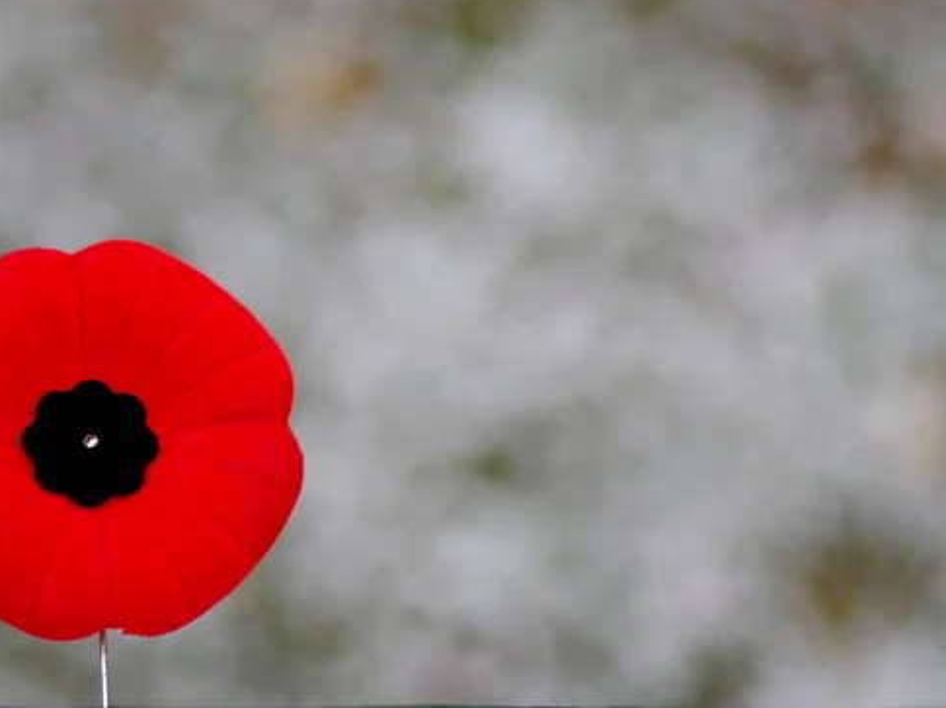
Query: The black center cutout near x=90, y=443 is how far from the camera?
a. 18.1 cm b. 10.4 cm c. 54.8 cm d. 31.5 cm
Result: a
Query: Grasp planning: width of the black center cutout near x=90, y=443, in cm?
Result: 1.4 cm
